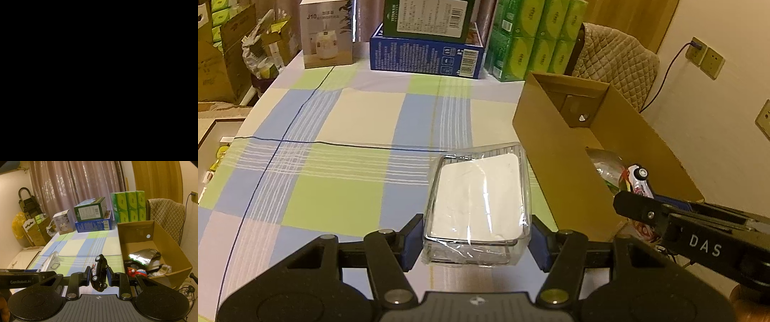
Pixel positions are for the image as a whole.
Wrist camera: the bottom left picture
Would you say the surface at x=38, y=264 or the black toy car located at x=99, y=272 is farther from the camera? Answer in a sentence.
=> My answer is the surface at x=38, y=264.
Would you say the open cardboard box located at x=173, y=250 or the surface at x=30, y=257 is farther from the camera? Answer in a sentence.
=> My answer is the surface at x=30, y=257.
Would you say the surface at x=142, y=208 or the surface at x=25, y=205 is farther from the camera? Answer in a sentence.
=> My answer is the surface at x=25, y=205.
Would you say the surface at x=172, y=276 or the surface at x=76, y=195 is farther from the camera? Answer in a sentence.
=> My answer is the surface at x=76, y=195.
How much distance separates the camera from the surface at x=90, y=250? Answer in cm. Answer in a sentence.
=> That's 54.3 centimetres.
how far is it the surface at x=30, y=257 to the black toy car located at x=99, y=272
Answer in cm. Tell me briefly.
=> About 144.1 centimetres, straight-line.
